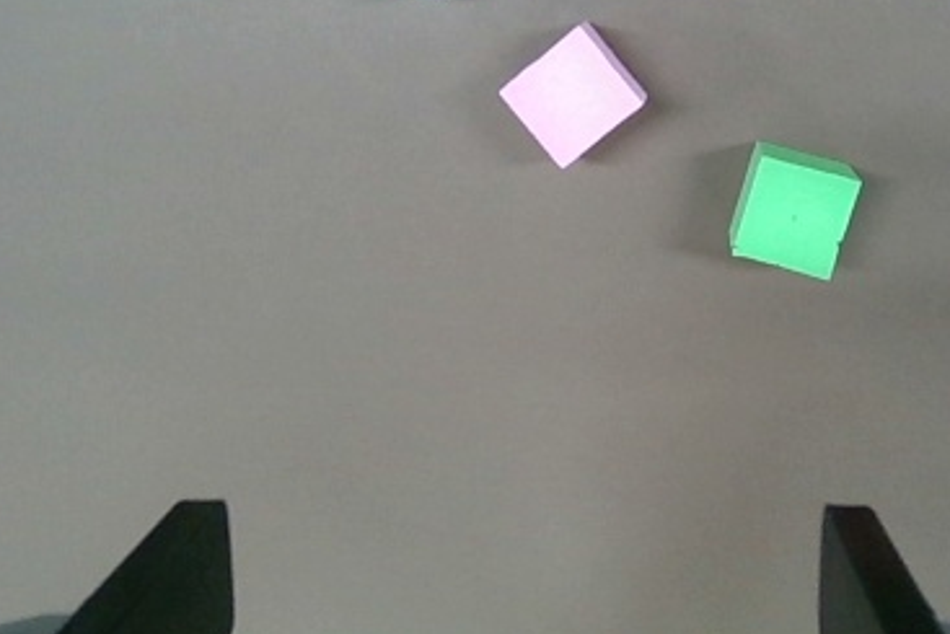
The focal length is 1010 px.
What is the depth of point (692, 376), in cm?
67.0
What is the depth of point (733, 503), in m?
0.683
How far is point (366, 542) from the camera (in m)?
0.712
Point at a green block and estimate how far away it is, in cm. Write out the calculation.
Position in the image: (798, 205)
Endpoints: (739, 196), (849, 226)
Size in pixels = √((849 - 739)² + (226 - 196)²) = 114 px
Physical size ≈ 6.6 cm
Depth = focal length × physical size / size in pixels = 1010 × 6.6 / 114 = 58.5 cm
